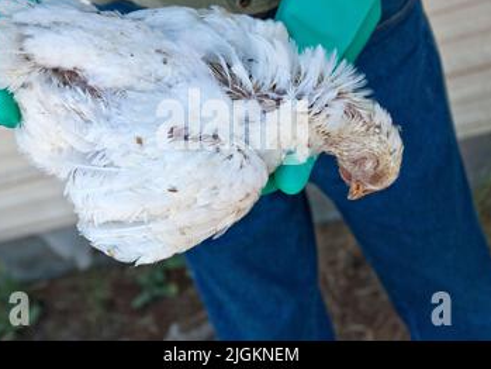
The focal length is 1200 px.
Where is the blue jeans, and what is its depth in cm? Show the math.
Location: (381, 223)
Opposite edges: (286, 338), (441, 65)
Apparent size = √((441 - 286)² + (338 - 65)²) = 314 px
Real size ≈ 35.7 cm
Depth = focal length × real size / apparent size = 1200 × 35.7 / 314 = 136.4 cm
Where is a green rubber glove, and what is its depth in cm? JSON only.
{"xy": [328, 21], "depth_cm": 112.7}
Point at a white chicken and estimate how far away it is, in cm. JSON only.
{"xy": [158, 123], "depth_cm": 101.2}
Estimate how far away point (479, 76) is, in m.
1.809
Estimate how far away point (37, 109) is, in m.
1.033
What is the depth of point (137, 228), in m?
1.018
